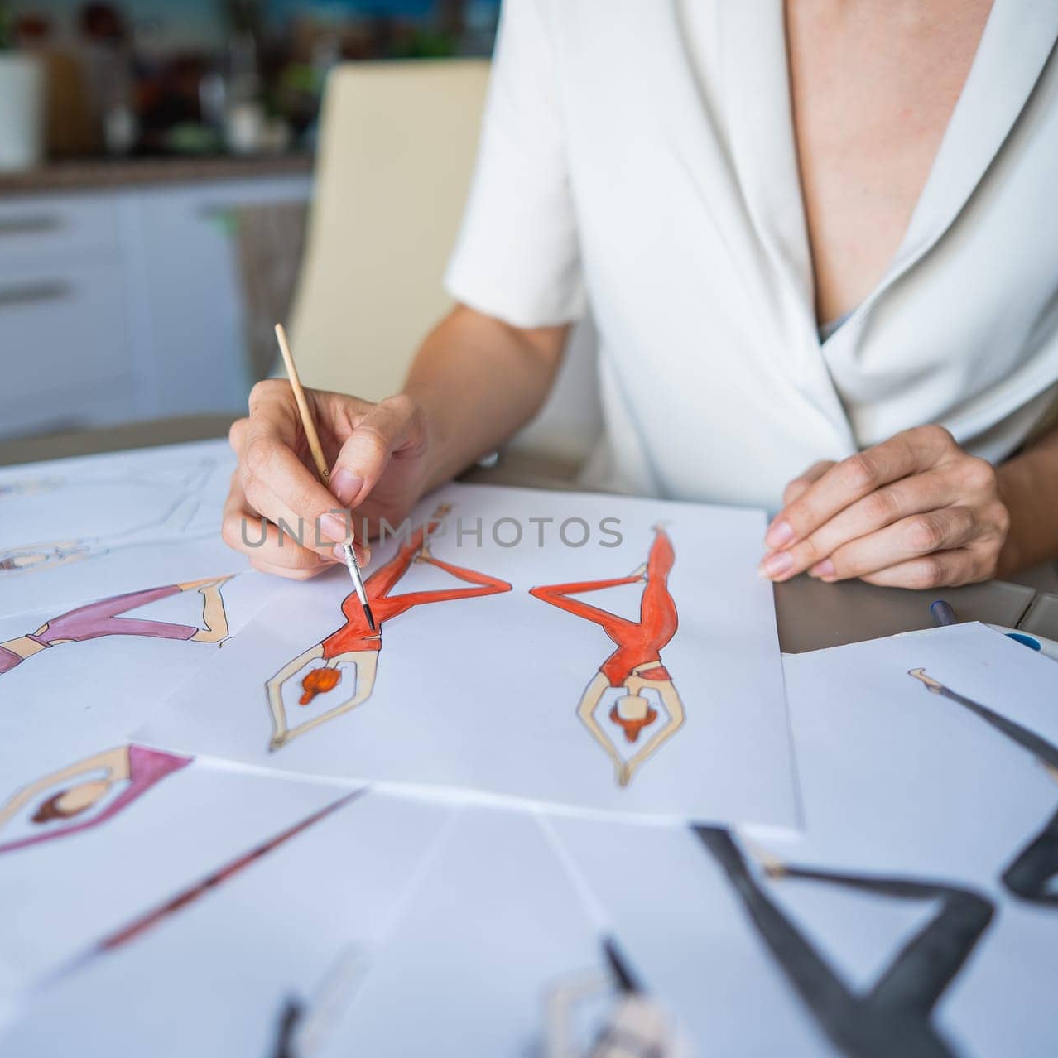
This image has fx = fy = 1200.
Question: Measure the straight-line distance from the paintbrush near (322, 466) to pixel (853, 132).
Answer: 40.7 cm

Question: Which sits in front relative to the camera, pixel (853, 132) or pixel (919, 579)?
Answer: Pixel (919, 579)

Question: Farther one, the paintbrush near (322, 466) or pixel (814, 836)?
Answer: The paintbrush near (322, 466)

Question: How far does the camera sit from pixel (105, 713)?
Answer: 51.3 cm

